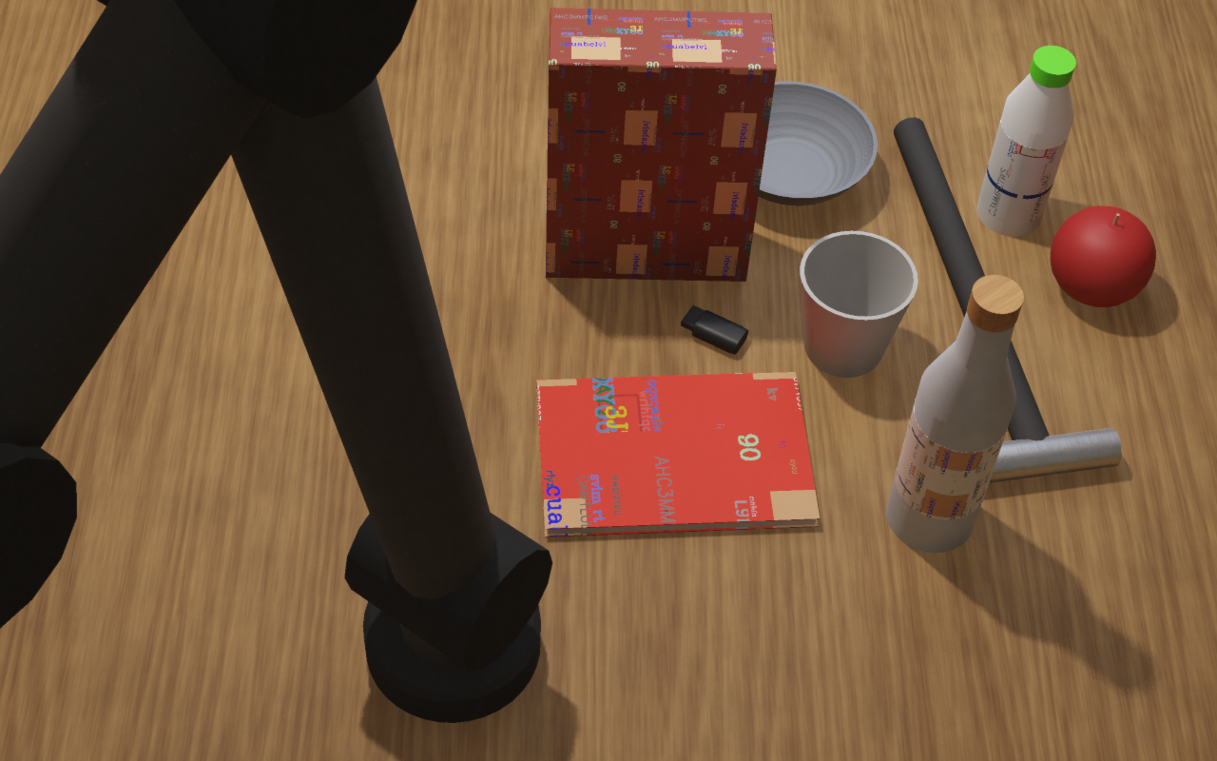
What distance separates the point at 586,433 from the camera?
4.238 ft

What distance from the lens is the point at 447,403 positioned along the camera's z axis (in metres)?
0.925

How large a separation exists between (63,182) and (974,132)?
3.243 ft

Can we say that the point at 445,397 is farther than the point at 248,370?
No

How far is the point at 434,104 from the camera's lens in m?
1.501

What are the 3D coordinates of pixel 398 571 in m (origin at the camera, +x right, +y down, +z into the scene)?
(-0.119, 0.109, 1.066)

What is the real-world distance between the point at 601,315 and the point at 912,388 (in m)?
0.231

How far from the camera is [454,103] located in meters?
1.503

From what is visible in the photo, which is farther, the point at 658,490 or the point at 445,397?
the point at 658,490

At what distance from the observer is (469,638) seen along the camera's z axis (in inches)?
42.34

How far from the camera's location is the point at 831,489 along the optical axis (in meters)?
1.283

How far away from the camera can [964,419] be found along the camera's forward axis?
1142mm

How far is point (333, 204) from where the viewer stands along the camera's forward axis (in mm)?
749

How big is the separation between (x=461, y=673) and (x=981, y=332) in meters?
0.375

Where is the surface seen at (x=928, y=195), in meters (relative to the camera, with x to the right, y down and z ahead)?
(0.244, -0.141, 1.428)

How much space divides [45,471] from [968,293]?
0.833 metres

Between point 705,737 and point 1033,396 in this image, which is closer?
point 705,737
